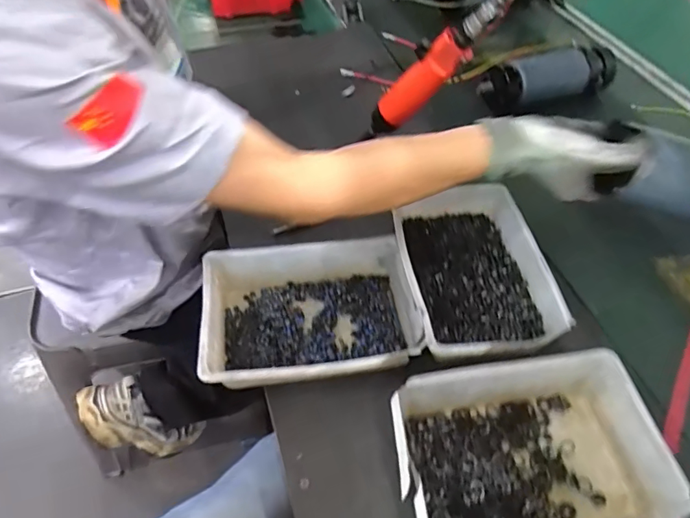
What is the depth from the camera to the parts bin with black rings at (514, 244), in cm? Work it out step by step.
Opposite edges: (458, 186), (520, 354)
Real size parallel to the image plane: about 19.0 cm
Size in the image = sqrt((520 - 458)^2 + (354 - 186)^2) = 179 px
Focal length: about 490 px
Depth = focal length * real size / size in the image = 490 * 19.0 / 179 = 52.0 cm
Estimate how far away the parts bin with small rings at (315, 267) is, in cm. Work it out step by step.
Opposite edges: (200, 328), (419, 310)
Real size parallel to the image plane: about 21.5 cm
Size in the image = sqrt((419 - 200)^2 + (328 - 310)^2) = 220 px
Depth = focal length * real size / size in the image = 490 * 21.5 / 220 = 47.9 cm
